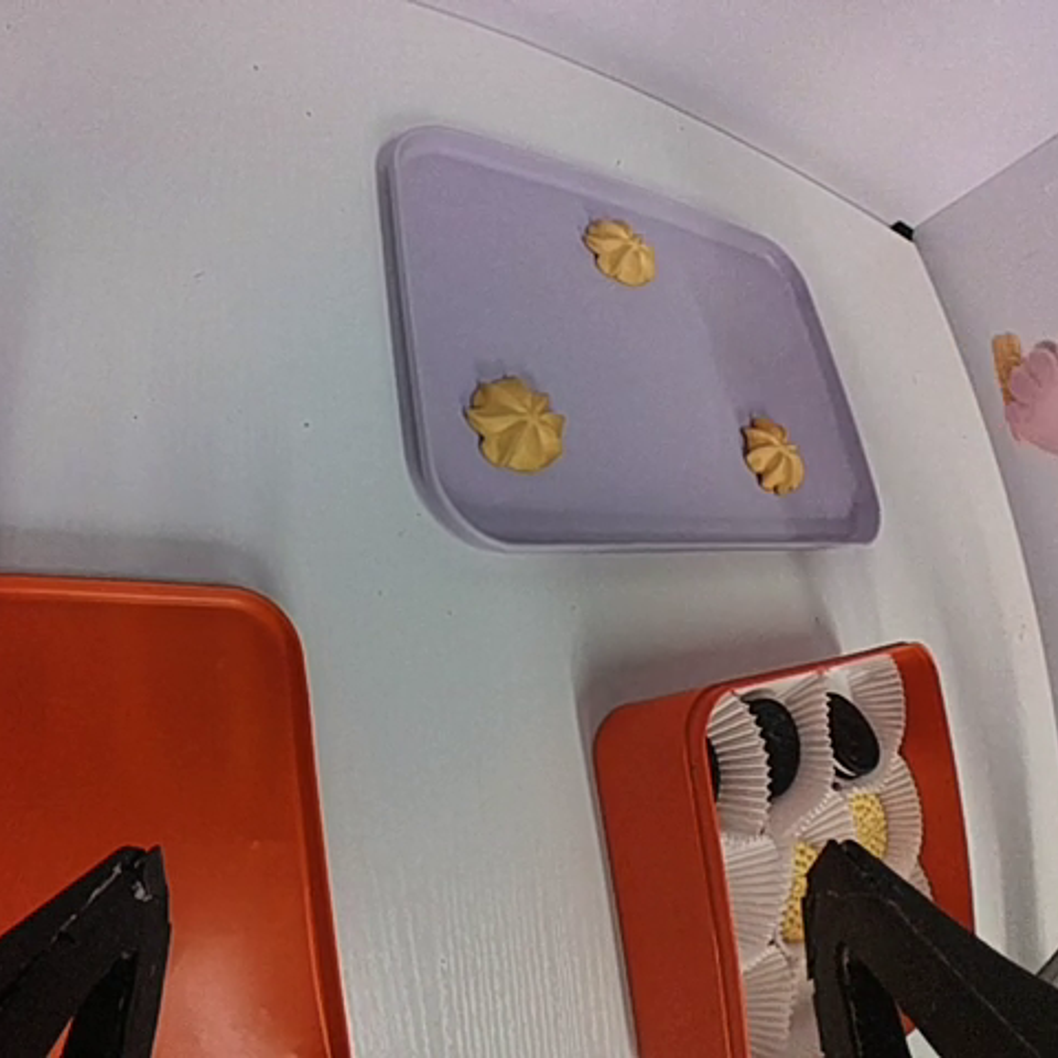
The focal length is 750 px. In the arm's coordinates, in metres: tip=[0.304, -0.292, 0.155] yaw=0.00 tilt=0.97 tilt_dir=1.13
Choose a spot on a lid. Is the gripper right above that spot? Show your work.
Lid: pixel (25, 750)
Spot straight below the gripper: (241, 845)
Offset right in the image ≈ -0.068 m
Offset up in the image ≈ 0.020 m
Image right, in the arm's axes = (cos(yaw), sin(yaw)) = (cos(0.00), sin(0.00)) = (1.000, 0.000)
Image up, in the arm's axes = (-sin(yaw), cos(yaw)) = (0.000, 1.000)
Move = offset right * image right + offset up * image up = -0.068 * (1.000, 0.000) + 0.020 * (0.000, 1.000) = (-0.068, 0.020) m
Target = tip + move = (0.304, -0.292) + (-0.068, 0.020) = (0.236, -0.272) m
Length of the move = sqrt((-0.068)^2 + 0.020^2) = 0.071 m
Lined up (within 0.02 m)? 0.071 >= 0.02, so no
